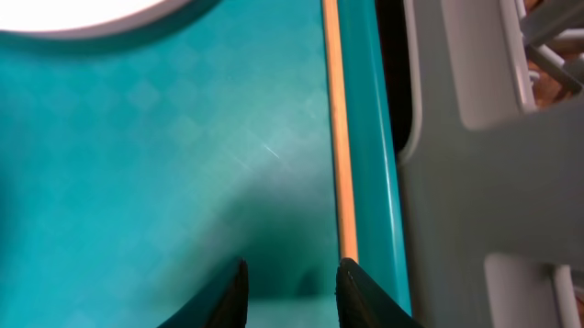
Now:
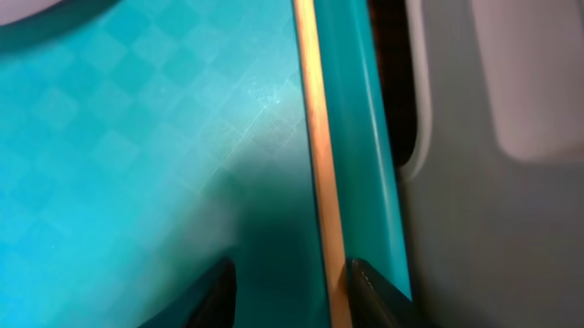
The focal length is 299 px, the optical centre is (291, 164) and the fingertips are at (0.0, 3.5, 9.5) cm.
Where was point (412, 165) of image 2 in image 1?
[408, 148]
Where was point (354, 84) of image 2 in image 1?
[367, 92]
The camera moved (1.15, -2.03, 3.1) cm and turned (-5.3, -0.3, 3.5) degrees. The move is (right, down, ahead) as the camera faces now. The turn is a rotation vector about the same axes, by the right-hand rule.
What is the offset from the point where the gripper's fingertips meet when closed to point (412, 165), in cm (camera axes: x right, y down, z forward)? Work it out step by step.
In image 1: (408, 148)
Lens distortion: small
With the camera's turn undone = (408, 148) rotated by (5.3, 0.3, -3.5) degrees = (409, 113)
Shift in y = 113 − 165 = -52 px
Pixels from centre = 113 − 164 = -51 px
Depth = (focal length × move down − pixels from centre × move ahead) ÷ shift = (299 × (-2.03) − (-51) × 3.1) ÷ (-52) = (-606.97 − (-158.1)) ÷ (-52) = -448.87 ÷ (-52) = 8.6 cm
Right of the camera = (x − centre x) × depth ÷ focal length = (412 − 291) × 8.6 ÷ 299 = 3.5 cm
Down from the camera = (y − centre y) × depth ÷ focal length = (165 − 164) × 8.6 ÷ 299 = 0.0 cm
From the fingertips = (right, down, depth) − fingertips = (3.5, 0.0, 8.6) − (0.0, 3.5, 9.5) = (3.5, -3.5, -0.9) cm
If I closed now, would that point be between the fingertips? no
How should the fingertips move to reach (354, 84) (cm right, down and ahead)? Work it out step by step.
In image 1: (367, 92)
Lens distortion: small
With the camera's turn undone = (367, 92) rotated by (5.3, 0.3, -3.5) degrees = (365, 57)
Shift in y = 57 − 84 = -27 px
Pixels from centre = 57 − 164 = -107 px
Depth = (focal length × move down − pixels from centre × move ahead) ÷ shift = (299 × (-2.03) − (-107) × 3.1) ÷ (-27) = (-606.97 − (-331.7)) ÷ (-27) = -275.27 ÷ (-27) = 10.2 cm
Right of the camera = (x − centre x) × depth ÷ focal length = (354 − 291) × 10.2 ÷ 299 = 2.1 cm
Down from the camera = (y − centre y) × depth ÷ focal length = (84 − 164) × 10.2 ÷ 299 = -2.7 cm
From the fingertips = (right, down, depth) − fingertips = (2.1, -2.7, 10.2) − (0.0, 3.5, 9.5) = (2.1, -6.2, 0.7) cm
If I closed now, would that point be between the fingertips? no
